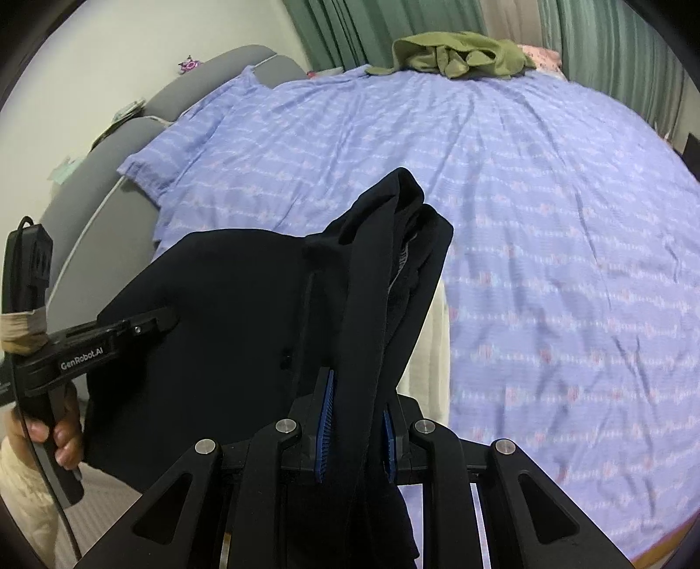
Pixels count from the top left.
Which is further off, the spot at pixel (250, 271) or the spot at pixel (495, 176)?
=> the spot at pixel (495, 176)
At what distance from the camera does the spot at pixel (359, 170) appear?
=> 510 mm
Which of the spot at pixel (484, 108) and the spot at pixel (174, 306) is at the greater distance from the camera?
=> the spot at pixel (484, 108)
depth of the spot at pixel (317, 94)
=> 689 mm
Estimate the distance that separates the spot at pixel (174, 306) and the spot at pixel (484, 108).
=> 810 mm
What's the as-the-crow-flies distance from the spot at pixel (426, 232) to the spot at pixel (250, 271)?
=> 137 mm
